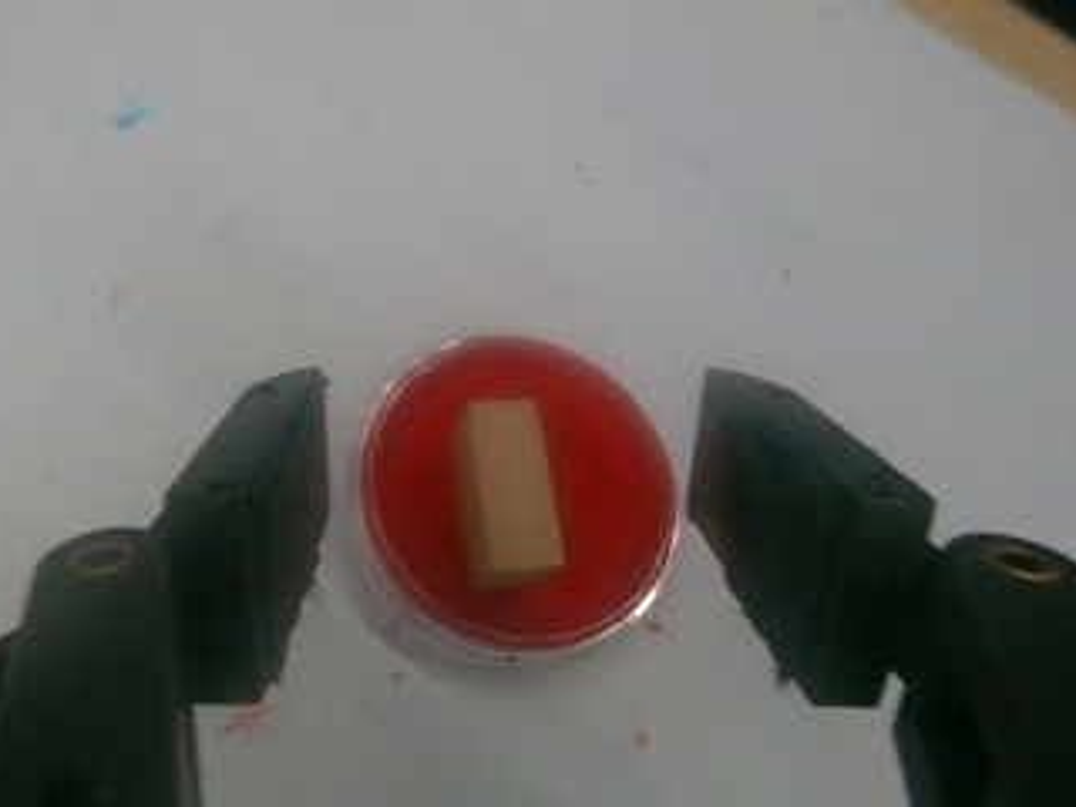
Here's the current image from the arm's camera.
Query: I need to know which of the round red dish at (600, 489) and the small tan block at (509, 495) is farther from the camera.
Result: The round red dish.
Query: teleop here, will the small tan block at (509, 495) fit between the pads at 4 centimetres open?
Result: Yes.
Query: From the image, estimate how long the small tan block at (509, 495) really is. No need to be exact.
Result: Approximately 4 centimetres.
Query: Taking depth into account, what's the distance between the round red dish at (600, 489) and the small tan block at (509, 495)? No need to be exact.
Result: Approximately 4 centimetres.
